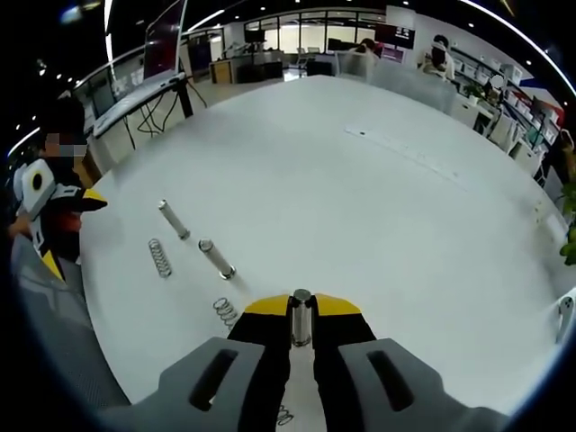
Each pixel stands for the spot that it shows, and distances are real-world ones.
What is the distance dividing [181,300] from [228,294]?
0.05 m

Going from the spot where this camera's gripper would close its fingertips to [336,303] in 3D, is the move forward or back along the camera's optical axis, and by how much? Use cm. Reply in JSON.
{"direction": "back", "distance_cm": 3.3}

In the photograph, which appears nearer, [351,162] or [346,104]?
[351,162]

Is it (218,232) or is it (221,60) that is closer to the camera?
(218,232)

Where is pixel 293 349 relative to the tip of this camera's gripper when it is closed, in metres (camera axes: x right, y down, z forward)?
(-0.006, 0.052, 0.003)

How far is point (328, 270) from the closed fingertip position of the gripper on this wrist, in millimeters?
59

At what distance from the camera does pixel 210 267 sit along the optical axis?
0.585ft

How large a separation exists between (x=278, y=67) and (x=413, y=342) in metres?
5.39

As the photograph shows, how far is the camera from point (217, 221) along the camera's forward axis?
217mm

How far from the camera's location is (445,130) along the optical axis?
1.472ft

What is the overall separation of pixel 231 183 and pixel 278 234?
11.4cm

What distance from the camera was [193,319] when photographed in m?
0.14

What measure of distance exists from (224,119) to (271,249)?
0.40 m

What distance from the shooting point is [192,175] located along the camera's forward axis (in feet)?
0.92

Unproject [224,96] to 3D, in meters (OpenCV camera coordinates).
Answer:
(-1.392, -2.256, 3.053)

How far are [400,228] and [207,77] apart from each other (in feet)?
20.24

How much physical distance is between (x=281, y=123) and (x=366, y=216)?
0.944ft

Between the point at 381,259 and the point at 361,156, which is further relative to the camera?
the point at 361,156

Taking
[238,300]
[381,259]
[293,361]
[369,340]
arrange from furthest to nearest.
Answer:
[381,259]
[238,300]
[293,361]
[369,340]

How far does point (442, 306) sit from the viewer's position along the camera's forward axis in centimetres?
13.8

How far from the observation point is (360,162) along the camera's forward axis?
0.955ft

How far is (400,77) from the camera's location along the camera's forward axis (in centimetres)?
67.3

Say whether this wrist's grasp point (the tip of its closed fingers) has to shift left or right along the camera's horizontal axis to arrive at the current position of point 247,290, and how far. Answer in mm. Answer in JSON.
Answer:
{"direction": "left", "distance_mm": 49}

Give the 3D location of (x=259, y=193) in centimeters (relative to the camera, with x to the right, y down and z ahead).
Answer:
(-4.7, -2.4, 24.6)

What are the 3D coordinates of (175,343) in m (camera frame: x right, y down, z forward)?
(-0.115, 0.125, 0.122)

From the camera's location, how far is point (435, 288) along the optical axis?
6.00 inches

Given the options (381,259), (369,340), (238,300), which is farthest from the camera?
(381,259)
